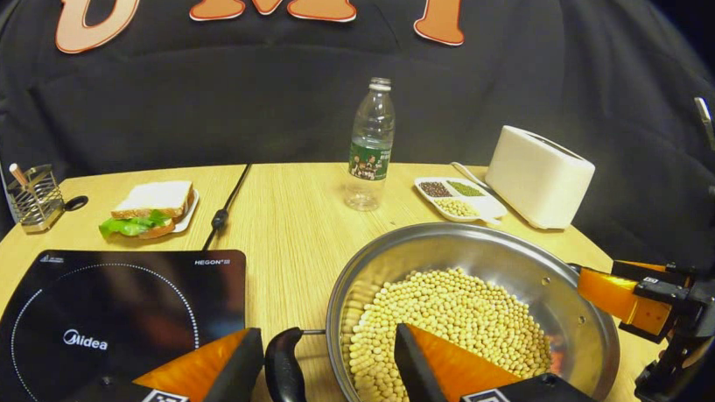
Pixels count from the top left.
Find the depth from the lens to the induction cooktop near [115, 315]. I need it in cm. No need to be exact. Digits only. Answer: 14
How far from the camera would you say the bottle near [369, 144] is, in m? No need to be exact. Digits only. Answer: 0.41
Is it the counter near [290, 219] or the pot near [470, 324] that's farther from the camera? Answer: counter
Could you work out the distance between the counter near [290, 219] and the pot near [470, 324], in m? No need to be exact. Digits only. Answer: 0.29
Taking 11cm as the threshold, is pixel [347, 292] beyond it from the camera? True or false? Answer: True.
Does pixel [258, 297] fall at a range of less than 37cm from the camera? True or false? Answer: True.
